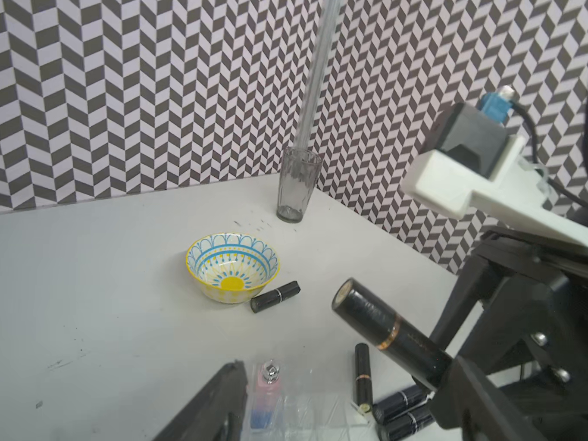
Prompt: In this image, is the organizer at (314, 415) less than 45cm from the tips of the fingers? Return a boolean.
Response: true

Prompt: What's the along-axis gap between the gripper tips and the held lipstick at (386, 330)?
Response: approximately 3.1cm

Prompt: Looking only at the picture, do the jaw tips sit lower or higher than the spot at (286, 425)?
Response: higher

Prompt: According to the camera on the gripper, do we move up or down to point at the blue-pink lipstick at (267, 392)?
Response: down

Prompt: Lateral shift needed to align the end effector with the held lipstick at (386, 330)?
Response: right by 2.2cm

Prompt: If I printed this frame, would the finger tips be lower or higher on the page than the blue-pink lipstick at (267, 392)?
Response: higher

